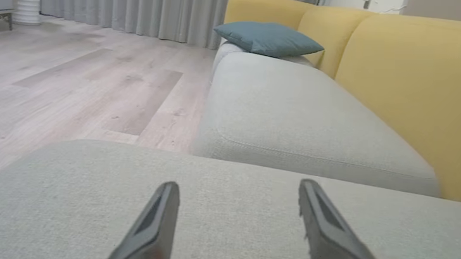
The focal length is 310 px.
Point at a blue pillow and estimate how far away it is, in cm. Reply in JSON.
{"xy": [269, 38], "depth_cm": 164.1}
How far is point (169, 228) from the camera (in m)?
0.089
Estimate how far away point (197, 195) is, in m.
0.365
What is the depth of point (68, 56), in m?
2.123
